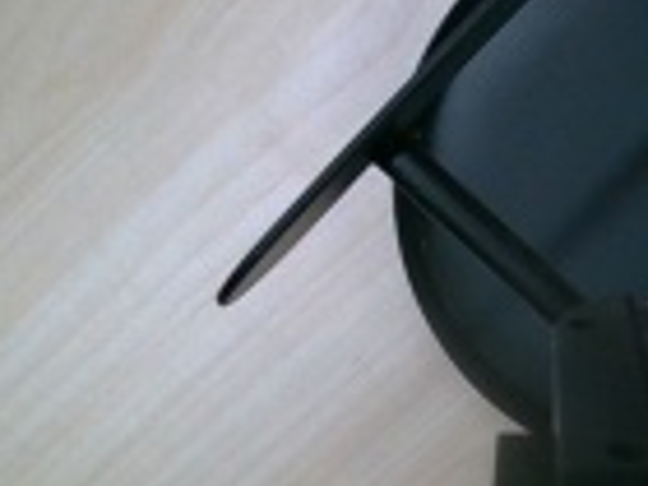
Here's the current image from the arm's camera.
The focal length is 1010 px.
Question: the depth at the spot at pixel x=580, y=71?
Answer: 27.6 cm

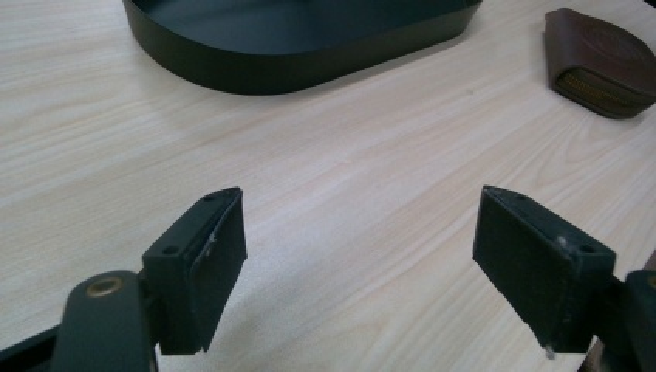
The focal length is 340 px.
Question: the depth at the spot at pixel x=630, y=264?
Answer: 19.3 cm

